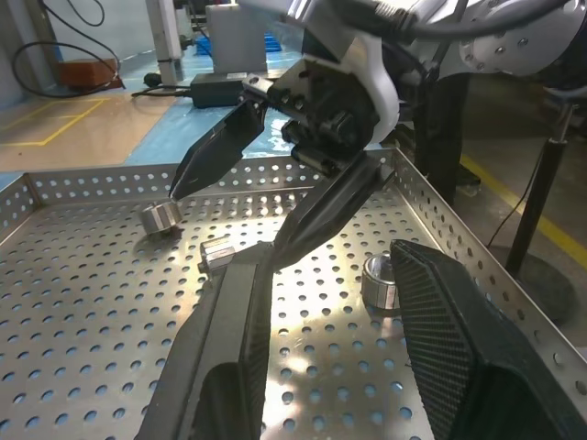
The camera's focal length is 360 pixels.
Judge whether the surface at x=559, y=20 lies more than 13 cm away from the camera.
Yes
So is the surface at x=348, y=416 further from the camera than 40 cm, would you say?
No
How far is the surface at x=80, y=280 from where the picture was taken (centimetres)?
Approximately 28.2 cm
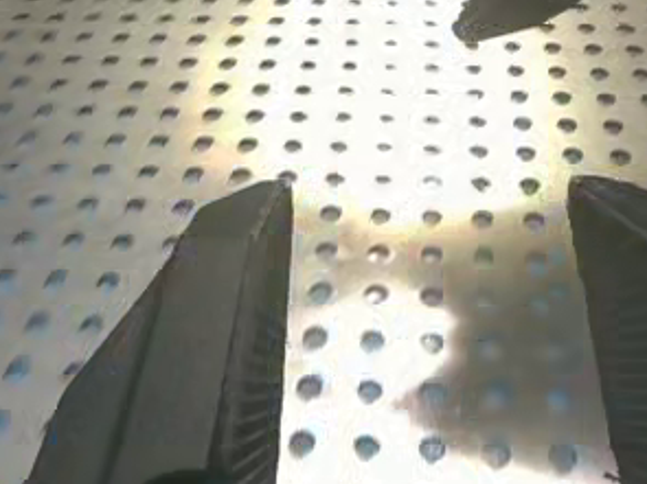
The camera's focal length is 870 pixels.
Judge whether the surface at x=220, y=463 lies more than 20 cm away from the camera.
No
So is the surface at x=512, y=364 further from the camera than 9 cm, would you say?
Yes
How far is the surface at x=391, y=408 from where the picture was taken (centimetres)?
Approximately 21.4 cm
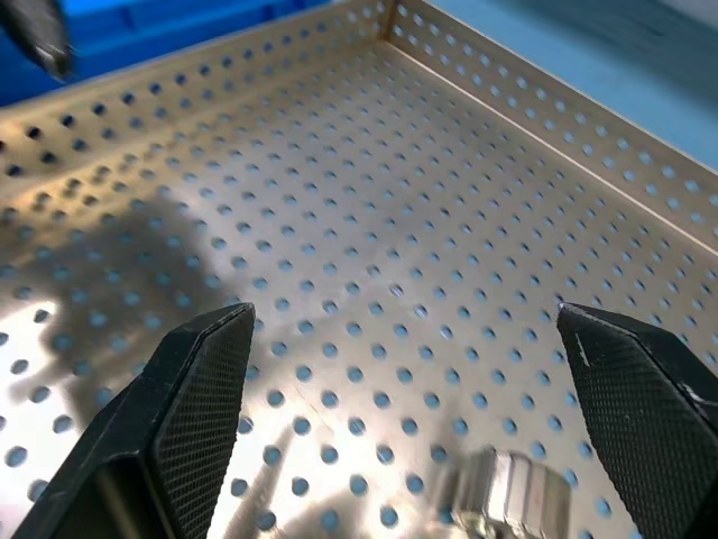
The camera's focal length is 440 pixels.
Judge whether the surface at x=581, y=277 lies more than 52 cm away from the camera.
No
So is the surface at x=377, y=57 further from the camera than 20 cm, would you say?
Yes
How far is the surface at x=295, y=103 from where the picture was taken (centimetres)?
Approximately 28.1 cm
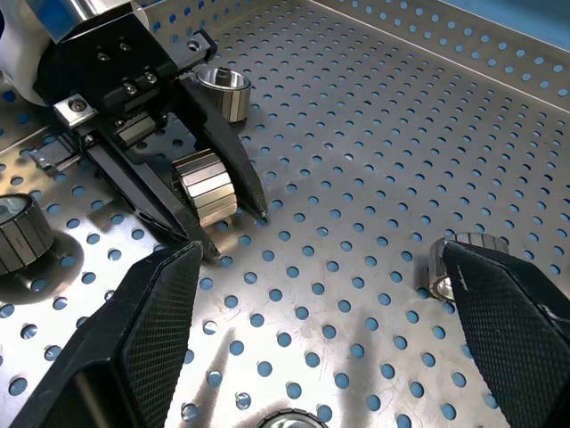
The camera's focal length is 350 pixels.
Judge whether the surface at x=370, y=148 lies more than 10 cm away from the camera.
Yes
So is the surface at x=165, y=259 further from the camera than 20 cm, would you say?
No
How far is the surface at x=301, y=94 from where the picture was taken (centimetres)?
Approximately 25.9 cm
